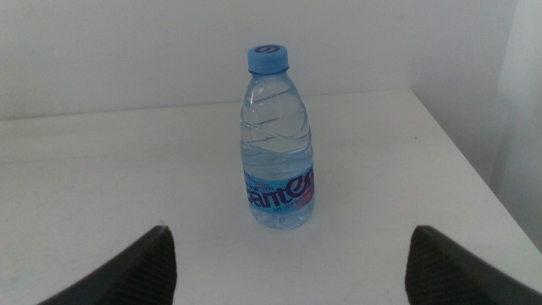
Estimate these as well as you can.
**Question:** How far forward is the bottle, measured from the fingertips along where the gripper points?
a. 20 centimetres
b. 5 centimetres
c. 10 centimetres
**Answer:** a

